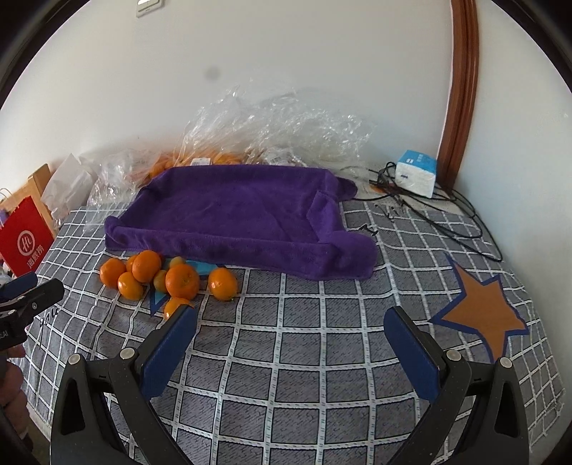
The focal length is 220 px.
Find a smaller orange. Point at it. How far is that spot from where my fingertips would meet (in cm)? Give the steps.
Where the fingertips would meet: at (292, 304), depth ≈ 12.9 cm
Smaller orange: at (223, 286), depth ≈ 21.6 cm
Ahead = object depth - fingertip depth = 21.6 - 12.9 = 8.7 cm
Right of the fingertips ≈ -6.9 cm
Down from the fingertips ≈ 0.7 cm
Total distance = √(ahead² + right² + down²) = √(8.7² + (-6.9)² + 0.7²) = 11.1 cm
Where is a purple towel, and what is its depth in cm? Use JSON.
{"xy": [275, 218], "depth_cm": 31.7}
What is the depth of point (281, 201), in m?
0.355
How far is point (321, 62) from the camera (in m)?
0.368
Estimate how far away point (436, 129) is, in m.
0.446
